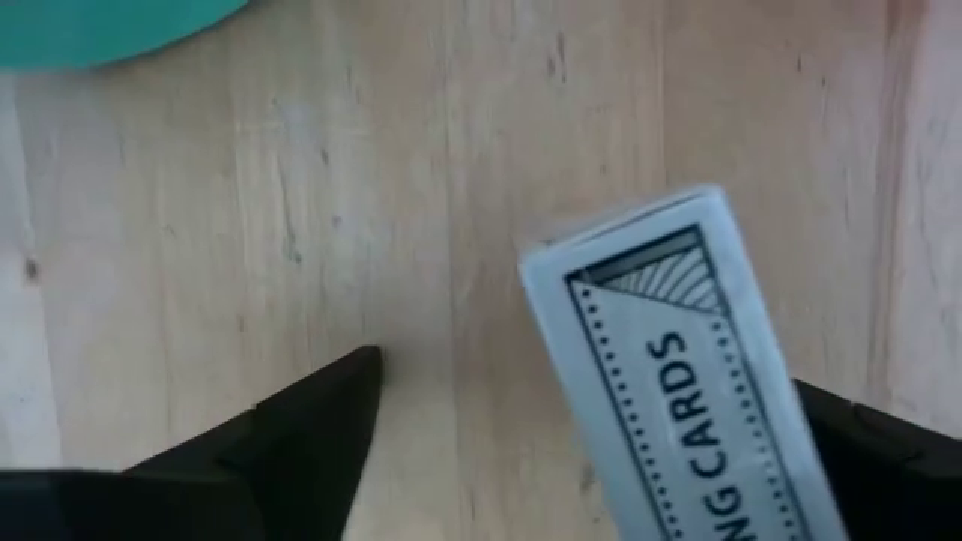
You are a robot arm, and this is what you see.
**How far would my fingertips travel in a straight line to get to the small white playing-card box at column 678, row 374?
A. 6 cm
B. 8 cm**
A

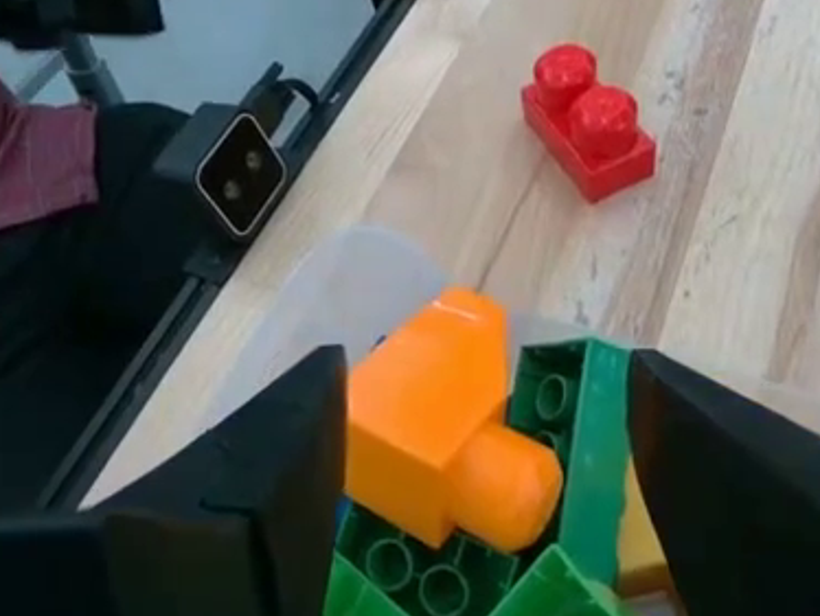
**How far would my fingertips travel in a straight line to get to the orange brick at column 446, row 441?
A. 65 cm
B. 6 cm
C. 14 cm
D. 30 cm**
B

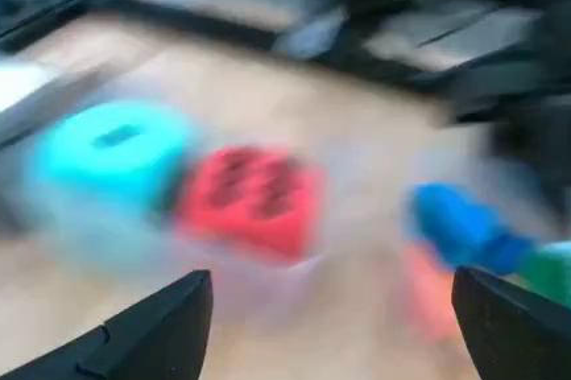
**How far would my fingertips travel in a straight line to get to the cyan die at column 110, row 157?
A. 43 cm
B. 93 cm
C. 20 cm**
C

